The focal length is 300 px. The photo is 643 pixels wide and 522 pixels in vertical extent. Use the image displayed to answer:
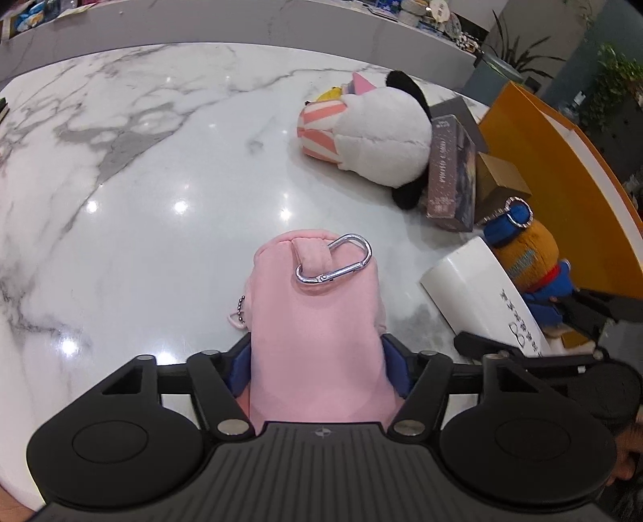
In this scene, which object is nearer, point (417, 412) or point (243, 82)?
point (417, 412)

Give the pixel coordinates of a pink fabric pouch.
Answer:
[318, 305]

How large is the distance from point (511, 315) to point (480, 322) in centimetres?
2.7

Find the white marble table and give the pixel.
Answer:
[161, 161]

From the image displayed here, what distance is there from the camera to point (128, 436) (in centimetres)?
4.8

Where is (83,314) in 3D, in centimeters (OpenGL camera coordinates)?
(-13.3, -2.5, -12.4)

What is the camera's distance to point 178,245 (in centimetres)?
16.0

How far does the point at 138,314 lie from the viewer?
135 millimetres

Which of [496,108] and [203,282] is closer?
[203,282]

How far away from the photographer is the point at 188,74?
0.239 metres

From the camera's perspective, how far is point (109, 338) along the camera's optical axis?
0.124 metres

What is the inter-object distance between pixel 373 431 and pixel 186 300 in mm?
123

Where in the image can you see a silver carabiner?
(334, 261)

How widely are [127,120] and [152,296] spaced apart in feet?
0.557

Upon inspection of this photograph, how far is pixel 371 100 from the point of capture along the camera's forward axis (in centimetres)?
18.0

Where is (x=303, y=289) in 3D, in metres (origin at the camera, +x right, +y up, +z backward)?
(-0.010, -0.009, -0.138)

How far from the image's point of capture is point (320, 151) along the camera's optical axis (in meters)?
0.203

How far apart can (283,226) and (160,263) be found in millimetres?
78

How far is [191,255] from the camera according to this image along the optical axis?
0.159 m
